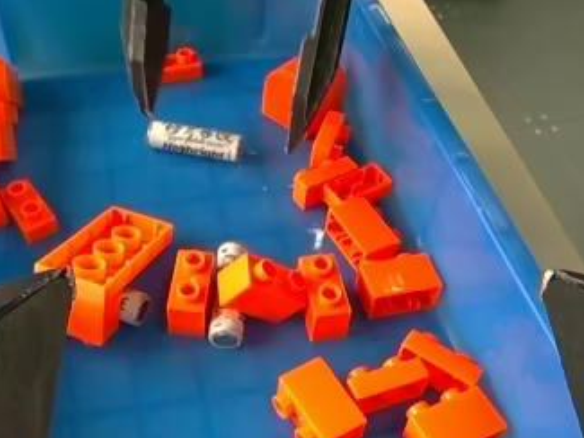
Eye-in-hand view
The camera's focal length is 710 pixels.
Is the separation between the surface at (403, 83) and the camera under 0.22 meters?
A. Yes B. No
B. No
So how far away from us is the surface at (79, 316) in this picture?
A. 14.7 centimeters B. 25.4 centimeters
B. 25.4 centimeters
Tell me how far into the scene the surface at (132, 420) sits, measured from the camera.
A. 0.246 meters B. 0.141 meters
A. 0.246 meters
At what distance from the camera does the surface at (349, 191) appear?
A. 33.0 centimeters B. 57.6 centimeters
A. 33.0 centimeters
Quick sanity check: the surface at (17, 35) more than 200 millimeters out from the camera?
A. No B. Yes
B. Yes
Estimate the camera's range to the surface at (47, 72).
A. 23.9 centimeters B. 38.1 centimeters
B. 38.1 centimeters
